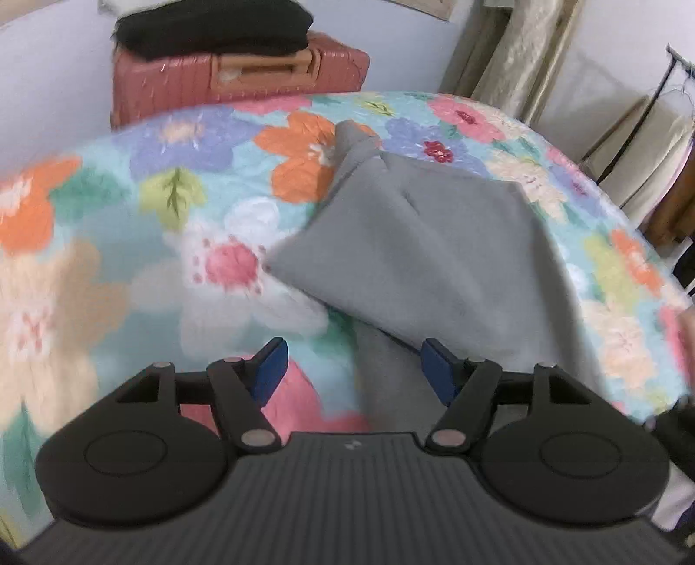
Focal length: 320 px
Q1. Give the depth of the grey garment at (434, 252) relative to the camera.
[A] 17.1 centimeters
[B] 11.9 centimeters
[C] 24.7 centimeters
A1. C

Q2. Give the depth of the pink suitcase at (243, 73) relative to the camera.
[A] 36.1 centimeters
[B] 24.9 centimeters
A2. A

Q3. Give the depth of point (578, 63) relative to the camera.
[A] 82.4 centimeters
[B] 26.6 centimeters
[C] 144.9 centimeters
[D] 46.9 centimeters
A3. A

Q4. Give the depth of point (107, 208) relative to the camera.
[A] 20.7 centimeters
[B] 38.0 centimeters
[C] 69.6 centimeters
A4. A

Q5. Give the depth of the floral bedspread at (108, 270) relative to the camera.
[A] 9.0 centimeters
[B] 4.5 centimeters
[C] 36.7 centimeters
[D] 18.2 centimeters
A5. D

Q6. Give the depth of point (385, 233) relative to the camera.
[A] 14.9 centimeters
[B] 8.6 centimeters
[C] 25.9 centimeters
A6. C

